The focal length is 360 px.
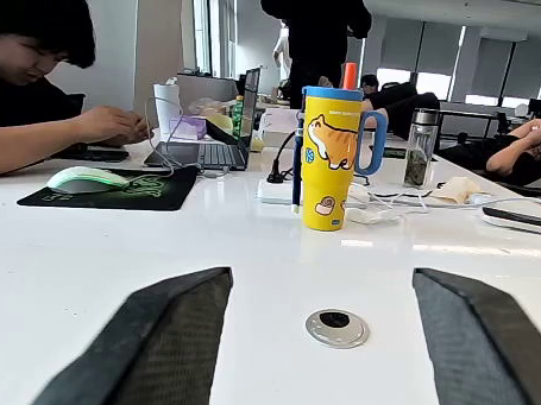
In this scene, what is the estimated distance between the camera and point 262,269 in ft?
1.396

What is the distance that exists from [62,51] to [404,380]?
92.2cm

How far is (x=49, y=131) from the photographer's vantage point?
31.83 inches

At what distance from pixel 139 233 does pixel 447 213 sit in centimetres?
55.9

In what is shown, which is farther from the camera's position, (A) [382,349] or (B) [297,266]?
(B) [297,266]

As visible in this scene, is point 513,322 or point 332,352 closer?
point 513,322

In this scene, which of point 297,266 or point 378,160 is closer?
point 297,266

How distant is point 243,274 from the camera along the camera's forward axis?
408 millimetres

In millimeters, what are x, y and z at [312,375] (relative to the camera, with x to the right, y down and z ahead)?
(31, 131, 255)

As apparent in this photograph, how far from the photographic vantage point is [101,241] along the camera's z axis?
1.590 feet

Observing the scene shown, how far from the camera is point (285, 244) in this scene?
1.634 feet

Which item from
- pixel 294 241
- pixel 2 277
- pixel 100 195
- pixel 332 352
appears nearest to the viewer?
pixel 332 352

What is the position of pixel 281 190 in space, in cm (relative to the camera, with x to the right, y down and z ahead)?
(2.2, -2.2, 70.5)

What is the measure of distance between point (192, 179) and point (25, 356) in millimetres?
556

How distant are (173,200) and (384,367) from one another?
1.637 feet

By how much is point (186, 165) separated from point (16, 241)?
441 mm

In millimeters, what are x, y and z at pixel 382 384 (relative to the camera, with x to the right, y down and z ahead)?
(83, 136, 246)

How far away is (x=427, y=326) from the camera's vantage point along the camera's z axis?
84 mm

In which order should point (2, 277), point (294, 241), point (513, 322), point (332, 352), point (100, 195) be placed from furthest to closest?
point (100, 195) > point (294, 241) > point (2, 277) > point (332, 352) > point (513, 322)

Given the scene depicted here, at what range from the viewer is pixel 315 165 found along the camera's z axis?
0.543 meters

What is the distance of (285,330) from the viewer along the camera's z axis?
0.309m

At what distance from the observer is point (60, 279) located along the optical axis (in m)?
0.389

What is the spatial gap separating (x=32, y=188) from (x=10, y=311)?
0.426 metres
